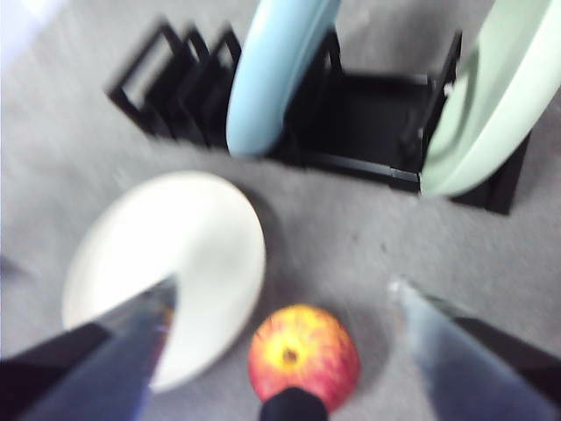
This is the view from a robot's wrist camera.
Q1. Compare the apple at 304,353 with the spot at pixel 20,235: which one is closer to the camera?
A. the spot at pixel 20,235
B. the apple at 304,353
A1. B. the apple at 304,353

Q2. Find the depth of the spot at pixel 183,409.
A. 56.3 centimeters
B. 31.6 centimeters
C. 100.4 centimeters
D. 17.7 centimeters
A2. B. 31.6 centimeters

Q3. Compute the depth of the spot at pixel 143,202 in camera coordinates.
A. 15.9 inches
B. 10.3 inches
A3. A. 15.9 inches

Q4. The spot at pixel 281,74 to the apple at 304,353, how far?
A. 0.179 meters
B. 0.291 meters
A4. A. 0.179 meters

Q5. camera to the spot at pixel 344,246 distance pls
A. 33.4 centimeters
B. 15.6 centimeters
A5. A. 33.4 centimeters

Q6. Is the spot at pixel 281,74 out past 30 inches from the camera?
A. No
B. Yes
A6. A. No

